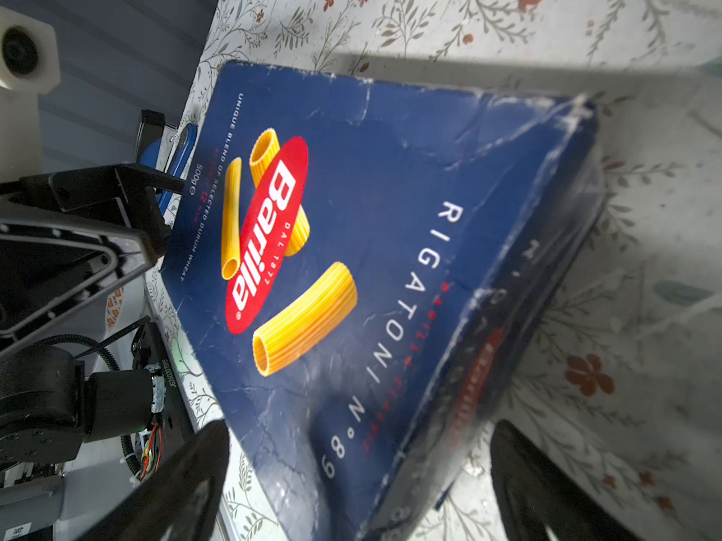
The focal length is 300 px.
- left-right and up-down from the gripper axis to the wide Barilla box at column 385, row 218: 0 inches to the right, then 2 inches up
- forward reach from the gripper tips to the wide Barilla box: 1 inch
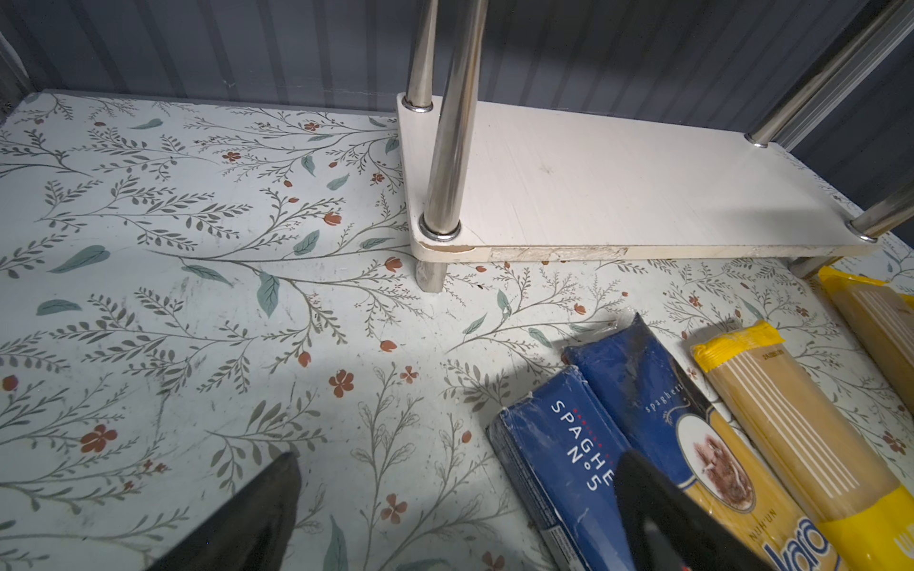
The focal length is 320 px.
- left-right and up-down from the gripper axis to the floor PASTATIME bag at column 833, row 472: 10 inches to the right, then 5 inches down
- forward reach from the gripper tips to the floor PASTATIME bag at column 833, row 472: 3 inches
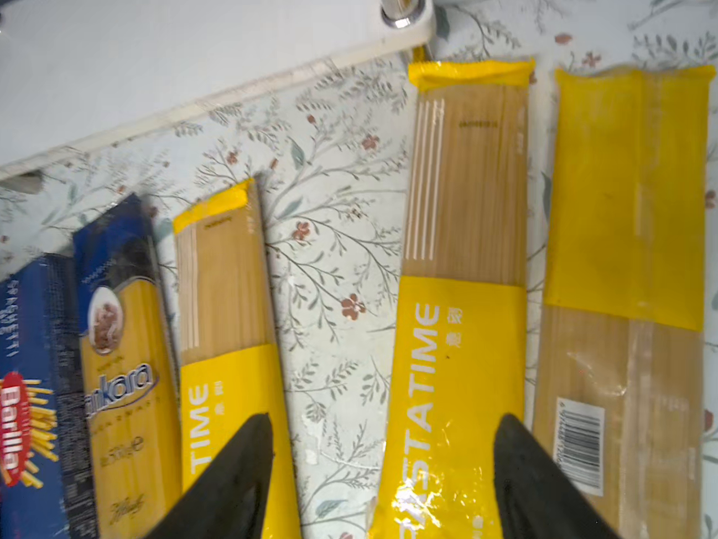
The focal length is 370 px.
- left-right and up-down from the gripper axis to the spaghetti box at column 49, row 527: 10 inches to the left, then 9 inches down
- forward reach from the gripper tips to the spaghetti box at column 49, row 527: 4 inches
